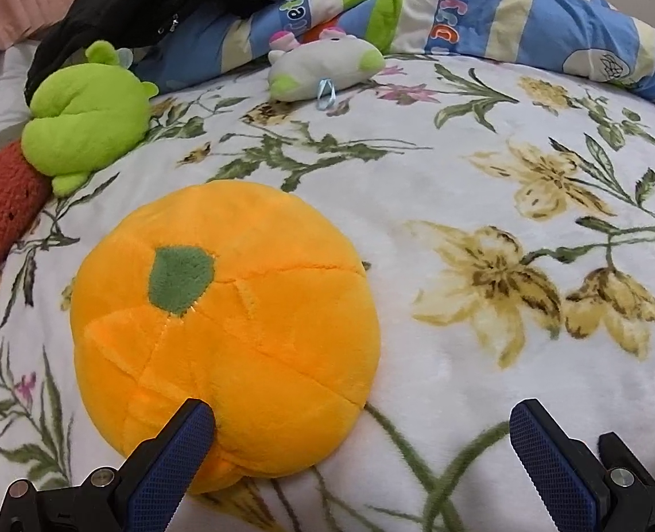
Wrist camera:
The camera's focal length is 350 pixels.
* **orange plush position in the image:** 229,321
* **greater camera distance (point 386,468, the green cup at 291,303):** no green cup visible
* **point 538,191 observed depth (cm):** 23.8
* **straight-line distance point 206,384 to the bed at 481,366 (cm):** 12.5
